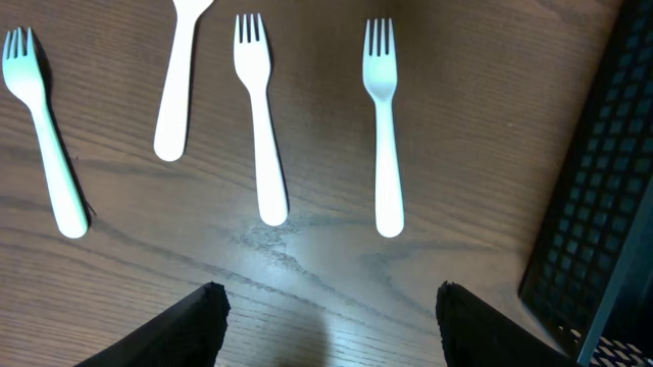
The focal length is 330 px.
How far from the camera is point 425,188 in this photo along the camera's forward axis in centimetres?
26.2

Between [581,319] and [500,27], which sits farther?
[500,27]

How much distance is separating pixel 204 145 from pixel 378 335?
21.1 cm

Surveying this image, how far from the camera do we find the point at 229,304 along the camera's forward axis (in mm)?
271

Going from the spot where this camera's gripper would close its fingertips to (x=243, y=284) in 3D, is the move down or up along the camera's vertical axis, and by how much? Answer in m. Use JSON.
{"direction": "down", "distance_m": 0.049}

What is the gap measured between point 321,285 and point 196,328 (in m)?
0.202

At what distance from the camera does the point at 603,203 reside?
20.9 cm

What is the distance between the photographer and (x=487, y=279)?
273 millimetres

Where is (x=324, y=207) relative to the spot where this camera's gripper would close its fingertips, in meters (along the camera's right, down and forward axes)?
(-0.003, -0.015, 0.168)

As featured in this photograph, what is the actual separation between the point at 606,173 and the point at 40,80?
1.307ft

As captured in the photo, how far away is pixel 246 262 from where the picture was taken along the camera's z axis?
0.269m

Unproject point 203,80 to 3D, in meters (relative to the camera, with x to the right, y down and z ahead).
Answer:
(-0.095, -0.078, 0.248)

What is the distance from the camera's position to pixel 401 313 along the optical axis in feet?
0.908

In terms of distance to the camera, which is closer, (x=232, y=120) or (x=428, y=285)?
(x=232, y=120)

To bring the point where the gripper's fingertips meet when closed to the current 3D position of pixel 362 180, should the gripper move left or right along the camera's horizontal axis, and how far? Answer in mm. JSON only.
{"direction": "right", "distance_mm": 27}

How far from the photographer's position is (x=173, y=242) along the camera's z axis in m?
0.266

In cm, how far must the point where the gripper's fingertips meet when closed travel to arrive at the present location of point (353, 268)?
18.0

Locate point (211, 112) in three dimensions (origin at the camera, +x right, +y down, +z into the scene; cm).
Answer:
(-8.9, -5.5, 25.1)

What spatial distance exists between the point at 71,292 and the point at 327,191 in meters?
0.227

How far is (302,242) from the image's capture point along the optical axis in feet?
0.875

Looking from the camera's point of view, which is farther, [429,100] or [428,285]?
[428,285]

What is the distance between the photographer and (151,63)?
246mm

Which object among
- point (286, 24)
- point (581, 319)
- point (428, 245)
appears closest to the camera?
point (581, 319)

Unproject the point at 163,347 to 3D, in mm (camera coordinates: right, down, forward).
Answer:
(-32, 31, 63)

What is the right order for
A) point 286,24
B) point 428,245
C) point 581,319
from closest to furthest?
1. point 581,319
2. point 286,24
3. point 428,245

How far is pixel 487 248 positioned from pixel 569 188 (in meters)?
0.075

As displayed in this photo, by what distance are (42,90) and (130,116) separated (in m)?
0.063
